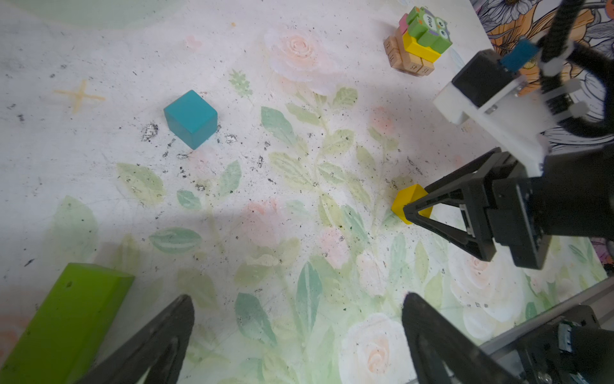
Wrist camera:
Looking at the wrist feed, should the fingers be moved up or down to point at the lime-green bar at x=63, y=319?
Down
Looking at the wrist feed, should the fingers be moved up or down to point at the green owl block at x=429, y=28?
Up
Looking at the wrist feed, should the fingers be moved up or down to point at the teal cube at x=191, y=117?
Up
